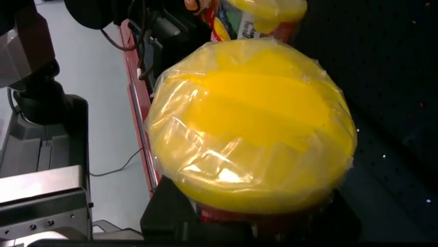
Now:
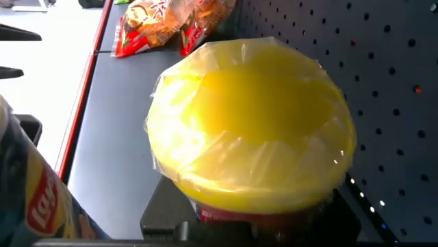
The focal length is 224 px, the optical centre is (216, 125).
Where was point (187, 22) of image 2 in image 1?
[209, 6]
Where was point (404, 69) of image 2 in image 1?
[381, 20]
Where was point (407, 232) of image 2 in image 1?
[387, 111]
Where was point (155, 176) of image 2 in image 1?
hidden
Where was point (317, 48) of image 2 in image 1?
[323, 16]
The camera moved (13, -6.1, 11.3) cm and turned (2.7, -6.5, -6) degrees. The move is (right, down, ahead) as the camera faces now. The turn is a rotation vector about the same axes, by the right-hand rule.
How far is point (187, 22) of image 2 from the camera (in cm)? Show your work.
In image 1: (209, 6)
Lens distortion: small
Corrected for the turn = (209, 6) rotated by (-2.7, 6.5, 6) degrees = (246, 20)
Disparity in x = 246 - 187 = 59 px
Pixels from centre = 246 - 216 = 30 px
Depth = (focal length * move right - pixels from centre * move ahead) / disparity = (224 * 13 - 30 * 11.3) / 59 = (2912 - 339) / 59 = 2573 / 59 = 43.6 cm
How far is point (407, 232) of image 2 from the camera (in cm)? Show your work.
In image 1: (387, 111)
Lens distortion: small
Corrected for the turn = (387, 111) rotated by (-2.7, 6.5, 6) degrees = (431, 142)
Disparity in y = 142 - 232 = -90 px
Pixels from centre = 142 - 125 = 17 px
Depth = (focal length * move down - pixels from centre * move ahead) / disparity = (224 * (-6.1) - 17 * 11.3) / (-90) = (-1366.4 - 192.1) / (-90) = -1558.5 / (-90) = 17.3 cm
